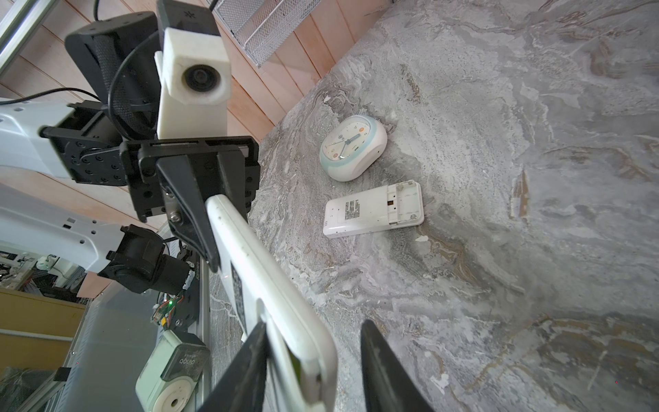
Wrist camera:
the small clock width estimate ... 0.102m
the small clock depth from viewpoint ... 0.334m
